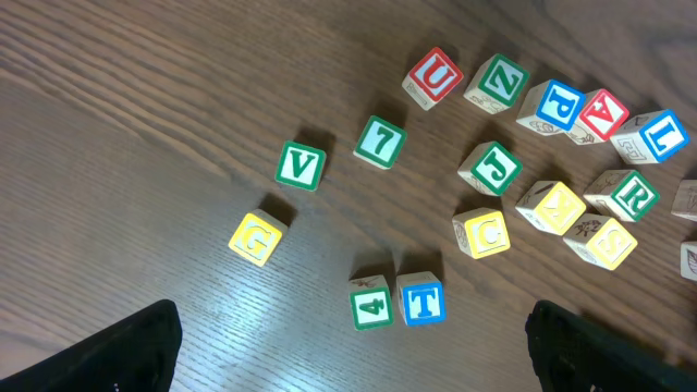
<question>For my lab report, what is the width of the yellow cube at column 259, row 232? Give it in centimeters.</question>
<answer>About 3.0 cm.</answer>
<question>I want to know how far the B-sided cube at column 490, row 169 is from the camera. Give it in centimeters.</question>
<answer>About 26.0 cm.</answer>
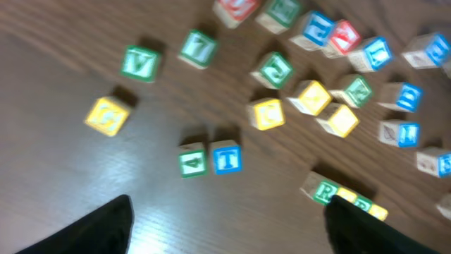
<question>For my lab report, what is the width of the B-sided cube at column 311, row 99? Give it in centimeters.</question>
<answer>About 3.9 cm.</answer>
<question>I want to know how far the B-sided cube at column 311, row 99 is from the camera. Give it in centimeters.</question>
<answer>About 26.6 cm.</answer>
